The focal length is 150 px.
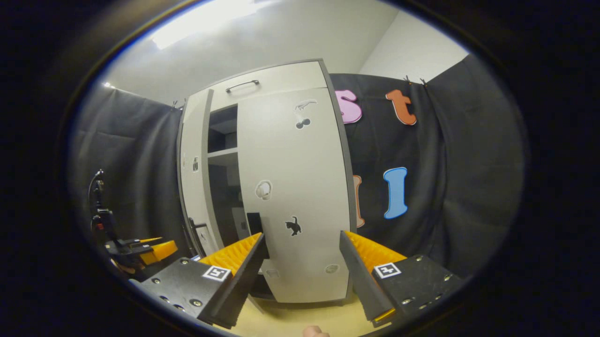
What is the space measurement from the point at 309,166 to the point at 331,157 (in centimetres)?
6.1

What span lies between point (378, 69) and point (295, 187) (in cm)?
183.7

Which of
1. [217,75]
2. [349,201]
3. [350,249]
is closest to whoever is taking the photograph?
[350,249]

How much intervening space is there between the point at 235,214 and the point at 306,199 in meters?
0.477

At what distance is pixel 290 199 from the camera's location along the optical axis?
0.373 metres

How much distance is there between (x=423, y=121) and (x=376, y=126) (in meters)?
0.348

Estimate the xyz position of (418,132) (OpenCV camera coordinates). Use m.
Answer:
(0.670, -0.254, 0.643)

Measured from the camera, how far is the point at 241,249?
0.355ft

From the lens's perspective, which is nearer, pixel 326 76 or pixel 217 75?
pixel 326 76

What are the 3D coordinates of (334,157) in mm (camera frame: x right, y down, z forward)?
(82, -40, 361)

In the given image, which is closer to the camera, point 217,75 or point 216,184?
point 216,184

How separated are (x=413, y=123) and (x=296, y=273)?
3.202 ft

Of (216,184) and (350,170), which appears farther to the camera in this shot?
(216,184)

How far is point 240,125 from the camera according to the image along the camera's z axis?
390 millimetres

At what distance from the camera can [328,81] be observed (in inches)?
14.45

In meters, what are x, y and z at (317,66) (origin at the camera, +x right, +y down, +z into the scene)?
(0.052, -0.386, 0.374)

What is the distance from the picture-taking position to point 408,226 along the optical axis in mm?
673

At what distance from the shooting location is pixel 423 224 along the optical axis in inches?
25.15

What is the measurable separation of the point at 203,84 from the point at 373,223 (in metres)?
2.419

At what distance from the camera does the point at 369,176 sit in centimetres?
69.7

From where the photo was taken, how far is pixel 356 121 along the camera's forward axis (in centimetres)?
69.1

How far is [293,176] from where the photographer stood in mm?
373

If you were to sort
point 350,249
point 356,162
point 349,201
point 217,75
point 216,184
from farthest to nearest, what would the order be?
point 217,75
point 356,162
point 216,184
point 349,201
point 350,249
